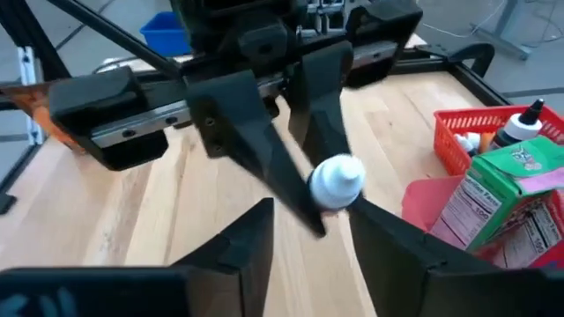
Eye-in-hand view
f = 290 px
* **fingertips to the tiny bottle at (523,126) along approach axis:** 18.4 centimeters
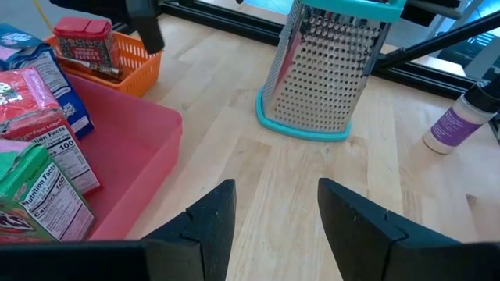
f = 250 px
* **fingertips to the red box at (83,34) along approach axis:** 26.3 centimeters
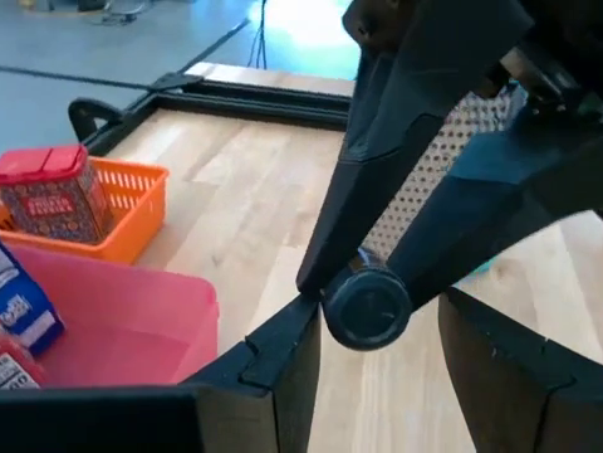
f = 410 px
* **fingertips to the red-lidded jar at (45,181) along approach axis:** 22.3 centimeters
